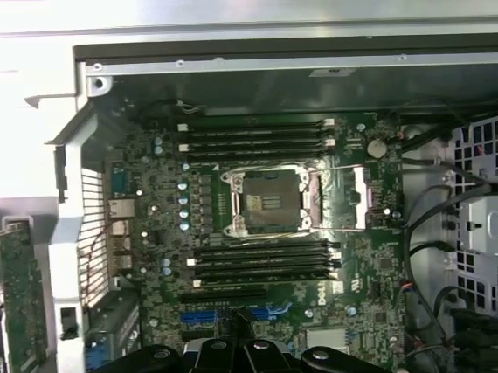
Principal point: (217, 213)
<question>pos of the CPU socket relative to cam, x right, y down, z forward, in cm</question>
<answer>(6.0, -1.6, 35.8)</answer>
